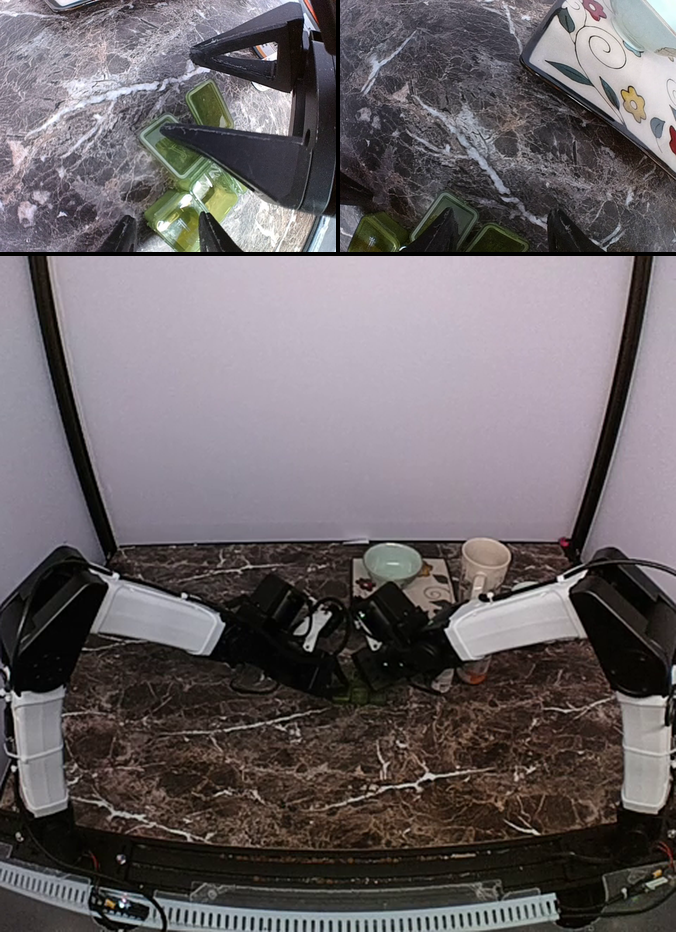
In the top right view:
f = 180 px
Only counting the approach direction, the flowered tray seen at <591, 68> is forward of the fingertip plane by 3in.
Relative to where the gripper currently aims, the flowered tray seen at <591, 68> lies 3in right and 3in up.
